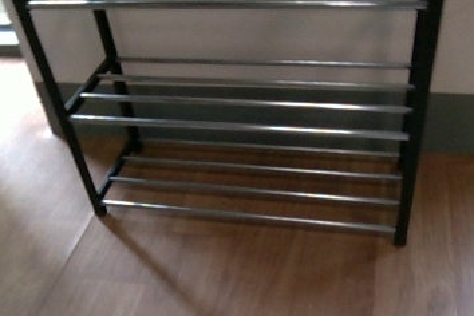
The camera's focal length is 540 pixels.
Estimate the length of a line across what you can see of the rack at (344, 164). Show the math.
Physical span ≈ 51.2 cm
Opposite edges: (40, 72), (431, 72)
Span in pixels = 431 - 40 = 391 px
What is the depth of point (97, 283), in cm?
76.4
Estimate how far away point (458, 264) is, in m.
0.733
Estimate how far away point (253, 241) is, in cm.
79.4
